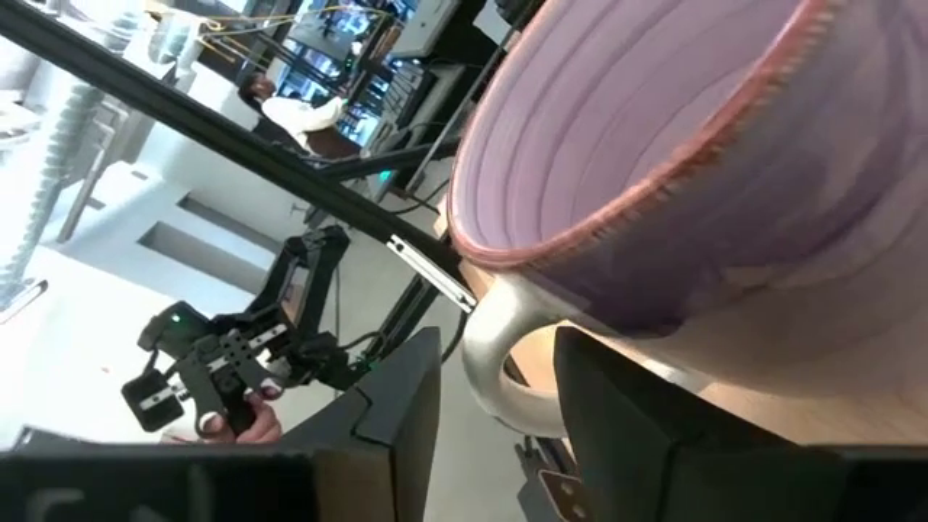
(1) Work out whether, in its camera frame, the gripper shifts up or down to point straight at the lilac mug at [688, 197].
[A] up [B] down
Solution: [A] up
(2) I need to center on the lilac mug at [688, 197]. Shift left or right?
[A] left [B] right
Solution: [B] right
(3) From this vantage point, how far off is the lilac mug at [688, 197]?
[A] 6.0 cm [B] 11.9 cm
Solution: [A] 6.0 cm
